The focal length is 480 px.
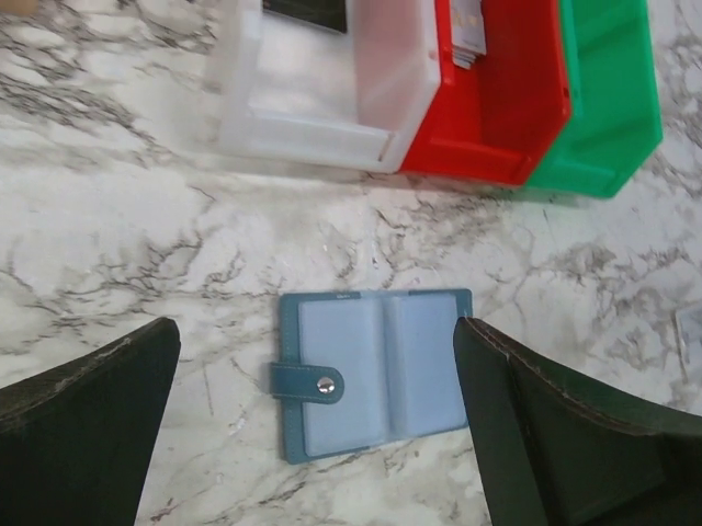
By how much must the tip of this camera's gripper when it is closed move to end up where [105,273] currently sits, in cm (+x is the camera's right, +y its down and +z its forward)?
(-12.1, -1.5, 10.3)

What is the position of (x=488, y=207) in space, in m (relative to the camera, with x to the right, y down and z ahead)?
(0.115, -0.046, 0.401)

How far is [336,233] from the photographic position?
1.065 feet

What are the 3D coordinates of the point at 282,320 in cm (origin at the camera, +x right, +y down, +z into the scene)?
(-4.2, 3.5, 28.9)

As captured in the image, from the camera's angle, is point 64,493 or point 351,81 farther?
point 351,81

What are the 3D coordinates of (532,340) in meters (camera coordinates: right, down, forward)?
(0.155, 0.066, 0.409)

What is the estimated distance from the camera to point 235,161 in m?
0.295

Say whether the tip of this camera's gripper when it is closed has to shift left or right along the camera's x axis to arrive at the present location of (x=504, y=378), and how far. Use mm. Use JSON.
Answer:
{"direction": "right", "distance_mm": 45}

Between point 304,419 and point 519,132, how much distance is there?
0.873ft

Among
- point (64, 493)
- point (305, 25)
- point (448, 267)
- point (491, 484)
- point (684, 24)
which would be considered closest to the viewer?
point (64, 493)

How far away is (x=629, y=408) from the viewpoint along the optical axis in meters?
0.077

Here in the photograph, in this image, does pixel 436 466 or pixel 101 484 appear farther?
pixel 436 466

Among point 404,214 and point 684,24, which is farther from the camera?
point 684,24

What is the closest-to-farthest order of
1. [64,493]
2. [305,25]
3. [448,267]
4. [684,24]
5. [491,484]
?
[64,493]
[491,484]
[305,25]
[448,267]
[684,24]

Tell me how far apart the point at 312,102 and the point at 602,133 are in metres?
0.279

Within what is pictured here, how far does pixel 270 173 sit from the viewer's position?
0.306 m

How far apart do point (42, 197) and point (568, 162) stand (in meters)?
0.366

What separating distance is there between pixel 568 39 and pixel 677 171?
0.318 m

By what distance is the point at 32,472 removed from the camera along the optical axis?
7.5 centimetres

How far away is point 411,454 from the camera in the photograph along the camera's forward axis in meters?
0.335

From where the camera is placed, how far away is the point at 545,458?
0.087 m

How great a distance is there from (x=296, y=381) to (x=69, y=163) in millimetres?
172

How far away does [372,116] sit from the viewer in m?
0.325

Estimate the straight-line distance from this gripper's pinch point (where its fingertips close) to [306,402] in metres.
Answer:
0.156

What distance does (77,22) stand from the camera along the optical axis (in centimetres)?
25.9

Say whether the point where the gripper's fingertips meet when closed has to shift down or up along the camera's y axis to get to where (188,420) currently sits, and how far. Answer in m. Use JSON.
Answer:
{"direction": "down", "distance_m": 0.068}

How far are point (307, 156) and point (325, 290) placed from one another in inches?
3.47
